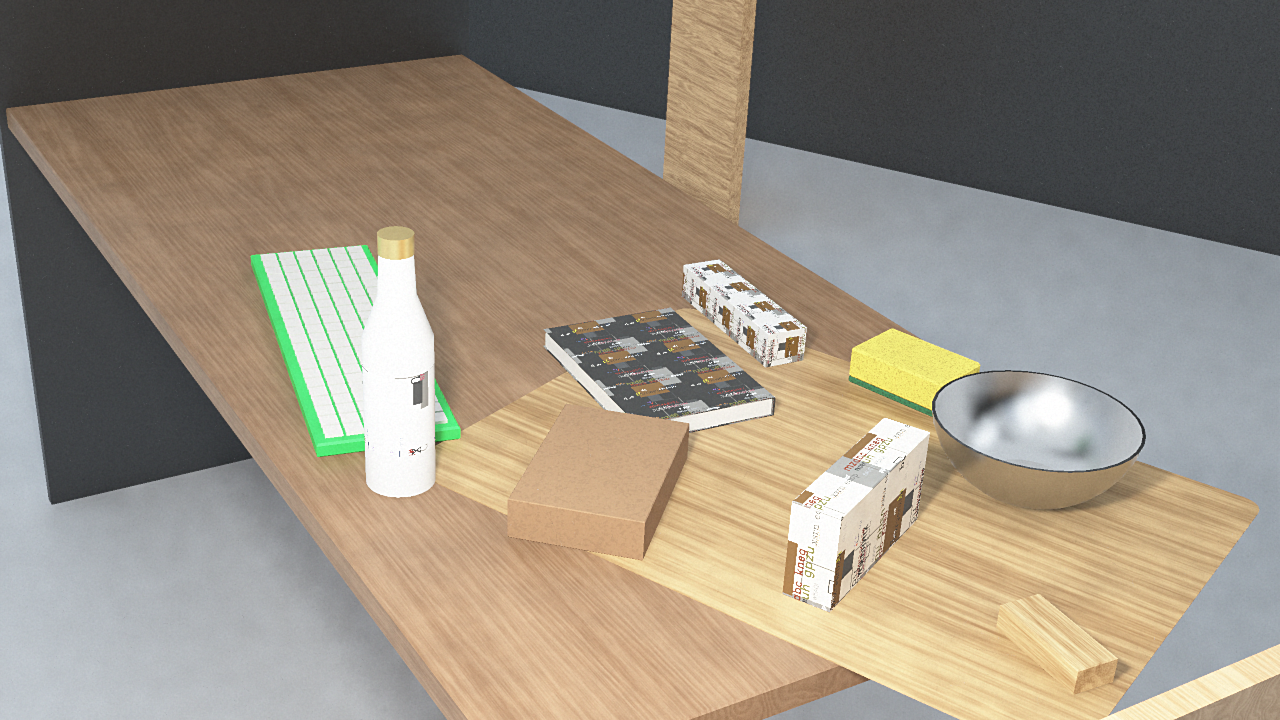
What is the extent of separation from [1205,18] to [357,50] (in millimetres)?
2005

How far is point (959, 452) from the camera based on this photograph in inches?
54.76

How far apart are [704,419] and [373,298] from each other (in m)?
0.404

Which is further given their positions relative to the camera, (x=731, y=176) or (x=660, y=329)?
(x=731, y=176)

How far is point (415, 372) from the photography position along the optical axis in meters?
1.343

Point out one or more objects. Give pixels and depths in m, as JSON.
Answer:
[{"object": "box", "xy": [854, 513], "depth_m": 1.254}]

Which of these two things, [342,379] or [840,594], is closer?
[840,594]

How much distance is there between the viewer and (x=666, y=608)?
1268 millimetres

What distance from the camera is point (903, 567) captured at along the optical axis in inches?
52.47

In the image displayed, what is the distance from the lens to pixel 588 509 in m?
1.319

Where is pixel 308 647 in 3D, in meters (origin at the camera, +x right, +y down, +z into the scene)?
(-0.454, 0.394, 2.232)

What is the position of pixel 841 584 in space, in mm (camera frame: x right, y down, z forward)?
(158, 176, 1275)

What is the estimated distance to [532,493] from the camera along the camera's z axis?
1.337m

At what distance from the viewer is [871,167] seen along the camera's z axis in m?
4.065

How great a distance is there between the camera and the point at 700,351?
162.4 cm

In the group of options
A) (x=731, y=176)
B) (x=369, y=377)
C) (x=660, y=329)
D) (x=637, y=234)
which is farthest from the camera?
(x=731, y=176)

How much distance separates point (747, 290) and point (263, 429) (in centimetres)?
52.9

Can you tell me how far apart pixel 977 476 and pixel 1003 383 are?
152 millimetres
